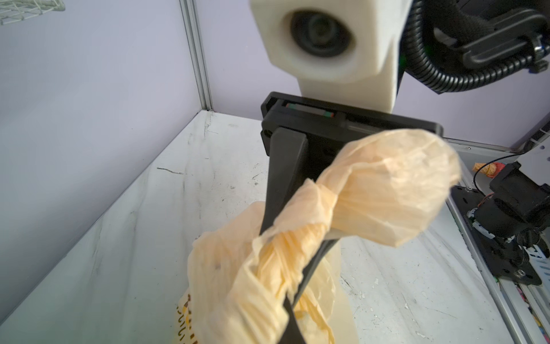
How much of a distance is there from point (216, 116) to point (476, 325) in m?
0.717

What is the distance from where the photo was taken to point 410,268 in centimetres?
34.2

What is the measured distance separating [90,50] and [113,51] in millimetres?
43

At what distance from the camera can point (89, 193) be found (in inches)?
14.70

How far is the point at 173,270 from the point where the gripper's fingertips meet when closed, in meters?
0.299

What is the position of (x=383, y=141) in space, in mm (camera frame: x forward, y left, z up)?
(73, -43, 10)

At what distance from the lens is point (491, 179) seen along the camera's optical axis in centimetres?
49.2

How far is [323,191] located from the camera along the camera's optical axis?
2.94 inches

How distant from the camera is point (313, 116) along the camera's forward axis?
0.112 m

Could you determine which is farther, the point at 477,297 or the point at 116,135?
the point at 116,135

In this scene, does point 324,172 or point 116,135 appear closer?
point 324,172

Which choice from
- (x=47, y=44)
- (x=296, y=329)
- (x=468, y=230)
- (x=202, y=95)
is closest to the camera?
(x=296, y=329)

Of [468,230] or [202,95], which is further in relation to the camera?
[202,95]

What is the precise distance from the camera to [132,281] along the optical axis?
1.014ft

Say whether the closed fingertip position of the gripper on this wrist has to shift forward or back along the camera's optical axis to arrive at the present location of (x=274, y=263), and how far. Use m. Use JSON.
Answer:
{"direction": "back", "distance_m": 0.022}

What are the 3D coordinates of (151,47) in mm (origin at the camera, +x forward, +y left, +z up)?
(455, 280, 269)

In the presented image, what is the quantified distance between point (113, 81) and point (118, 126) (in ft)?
0.272

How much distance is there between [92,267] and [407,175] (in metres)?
0.449

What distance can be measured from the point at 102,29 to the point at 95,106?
0.424 feet

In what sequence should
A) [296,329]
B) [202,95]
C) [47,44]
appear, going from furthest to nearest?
1. [202,95]
2. [47,44]
3. [296,329]

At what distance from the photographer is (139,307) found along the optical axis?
0.937ft

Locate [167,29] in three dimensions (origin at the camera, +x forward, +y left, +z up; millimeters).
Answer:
(490, 261, 331)

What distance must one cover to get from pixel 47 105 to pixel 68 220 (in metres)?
0.185

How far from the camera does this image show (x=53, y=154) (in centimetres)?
30.9

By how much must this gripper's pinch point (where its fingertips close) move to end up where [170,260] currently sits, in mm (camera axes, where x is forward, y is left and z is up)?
(239, 170, -95)

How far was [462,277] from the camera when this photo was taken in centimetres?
33.4

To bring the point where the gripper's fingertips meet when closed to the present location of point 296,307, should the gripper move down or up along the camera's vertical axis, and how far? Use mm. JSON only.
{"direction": "down", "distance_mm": 58}
